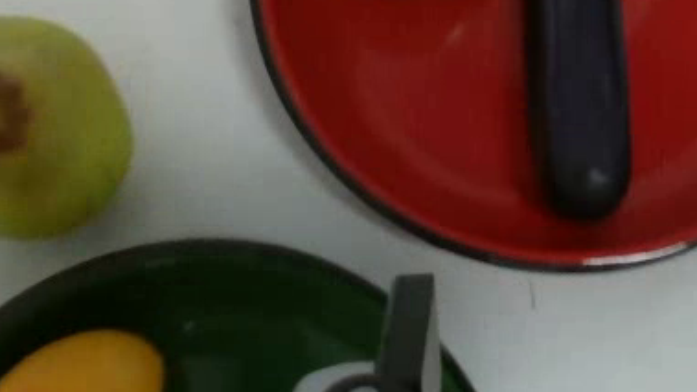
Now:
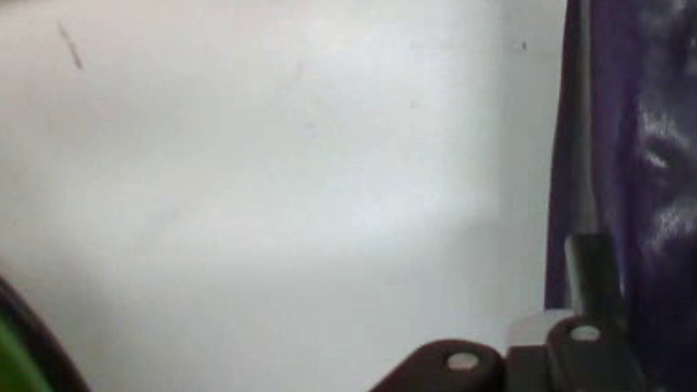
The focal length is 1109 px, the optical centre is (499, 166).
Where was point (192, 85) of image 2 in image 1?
[586, 336]
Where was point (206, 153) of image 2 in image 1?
[582, 377]
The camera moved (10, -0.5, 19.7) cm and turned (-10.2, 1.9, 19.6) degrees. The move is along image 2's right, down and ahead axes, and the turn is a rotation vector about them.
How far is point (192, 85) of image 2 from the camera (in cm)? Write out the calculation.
Same point in image 1: (586, 336)
Lens distortion: small
Without the rotation = (586, 336) rotated by (10.2, -1.9, -19.6) degrees = (567, 109)
Parallax in x = 567 - 192 = 375 px
Pixels from centre = 567 - 499 = 68 px
Depth = (focal length * move right - pixels from centre * move ahead) / parallax = (1109 * 10 - 68 * 19.7) / 375 = (11090 - 1339.6) / 375 = 9750.4 / 375 = 26.0 cm
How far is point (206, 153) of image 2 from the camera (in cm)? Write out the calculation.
Same point in image 1: (582, 377)
Lens distortion: small
Without the rotation = (582, 377) rotated by (10.2, -1.9, -19.6) degrees = (576, 148)
Parallax in x = 576 - 206 = 370 px
Pixels from centre = 576 - 499 = 77 px
Depth = (focal length * move right - pixels from centre * move ahead) / parallax = (1109 * 10 - 77 * 19.7) / 370 = (11090 - 1516.9) / 370 = 9573.1 / 370 = 25.9 cm
